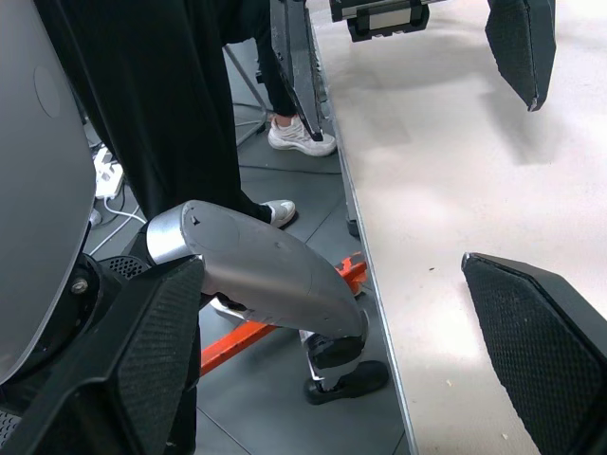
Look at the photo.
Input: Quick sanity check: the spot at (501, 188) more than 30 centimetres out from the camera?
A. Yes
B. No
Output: B
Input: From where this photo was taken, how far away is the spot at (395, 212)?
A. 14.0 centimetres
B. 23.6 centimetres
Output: A
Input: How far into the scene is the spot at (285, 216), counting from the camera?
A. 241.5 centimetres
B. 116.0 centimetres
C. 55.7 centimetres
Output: B
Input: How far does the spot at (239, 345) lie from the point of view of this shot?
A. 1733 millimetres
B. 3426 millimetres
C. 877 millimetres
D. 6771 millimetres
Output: C
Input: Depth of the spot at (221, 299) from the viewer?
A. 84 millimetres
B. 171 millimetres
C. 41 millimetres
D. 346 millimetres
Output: D
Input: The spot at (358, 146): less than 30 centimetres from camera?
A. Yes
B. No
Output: A
